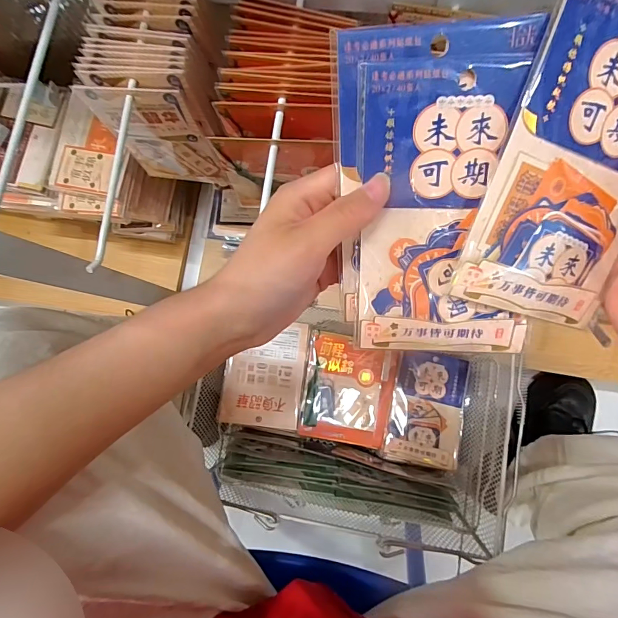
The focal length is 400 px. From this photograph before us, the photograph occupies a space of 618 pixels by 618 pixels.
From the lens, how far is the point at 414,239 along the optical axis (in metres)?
0.208

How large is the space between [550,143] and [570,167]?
1.6 cm

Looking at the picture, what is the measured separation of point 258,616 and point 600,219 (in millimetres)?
397

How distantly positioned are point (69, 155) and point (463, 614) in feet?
2.039

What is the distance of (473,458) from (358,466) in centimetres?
16.8

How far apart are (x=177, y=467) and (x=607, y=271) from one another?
345 mm

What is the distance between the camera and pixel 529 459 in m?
0.541

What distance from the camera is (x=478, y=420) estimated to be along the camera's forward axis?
1.816 ft

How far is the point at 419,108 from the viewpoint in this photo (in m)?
0.185

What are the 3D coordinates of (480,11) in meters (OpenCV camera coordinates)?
(0.127, -0.221, 0.298)

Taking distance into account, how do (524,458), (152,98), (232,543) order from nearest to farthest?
(152,98) → (232,543) → (524,458)

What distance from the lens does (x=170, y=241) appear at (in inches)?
24.97

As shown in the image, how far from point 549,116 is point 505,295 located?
0.267ft

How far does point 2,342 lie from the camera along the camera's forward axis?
27.1cm

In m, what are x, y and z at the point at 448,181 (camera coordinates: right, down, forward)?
(0.068, -0.062, 0.196)

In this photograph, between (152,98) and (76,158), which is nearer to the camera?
(152,98)

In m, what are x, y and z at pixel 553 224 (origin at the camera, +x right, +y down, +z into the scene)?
(0.115, -0.040, 0.188)

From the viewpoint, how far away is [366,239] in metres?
0.211

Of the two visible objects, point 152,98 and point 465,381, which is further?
point 465,381

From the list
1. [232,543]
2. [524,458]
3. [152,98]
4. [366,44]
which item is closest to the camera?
[366,44]

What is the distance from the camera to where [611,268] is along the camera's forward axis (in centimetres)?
21.2

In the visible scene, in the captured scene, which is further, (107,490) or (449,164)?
(107,490)

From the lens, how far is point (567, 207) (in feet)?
0.620
